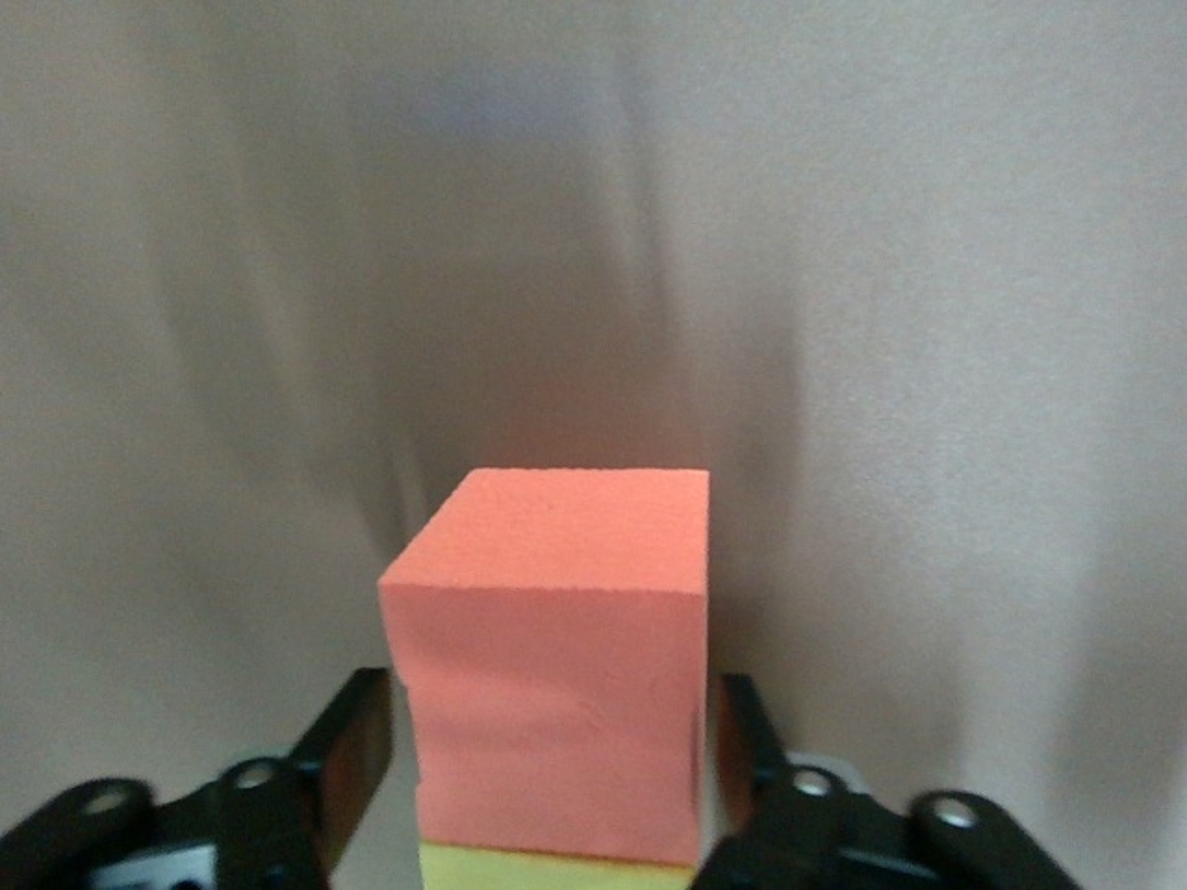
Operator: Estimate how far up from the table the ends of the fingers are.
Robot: About 3.2 cm
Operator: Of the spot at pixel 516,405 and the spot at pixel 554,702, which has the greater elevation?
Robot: The spot at pixel 554,702
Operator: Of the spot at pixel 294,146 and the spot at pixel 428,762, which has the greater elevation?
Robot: The spot at pixel 428,762
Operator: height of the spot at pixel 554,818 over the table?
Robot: About 6.1 cm
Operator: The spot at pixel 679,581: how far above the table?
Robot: About 5.5 cm
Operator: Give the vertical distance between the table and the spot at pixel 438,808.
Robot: About 6.1 cm
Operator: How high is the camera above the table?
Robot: About 16.2 cm
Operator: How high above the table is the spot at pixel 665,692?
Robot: About 6.0 cm
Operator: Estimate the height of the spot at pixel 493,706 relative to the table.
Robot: About 6.1 cm
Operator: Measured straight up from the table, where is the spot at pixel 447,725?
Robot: About 6.1 cm
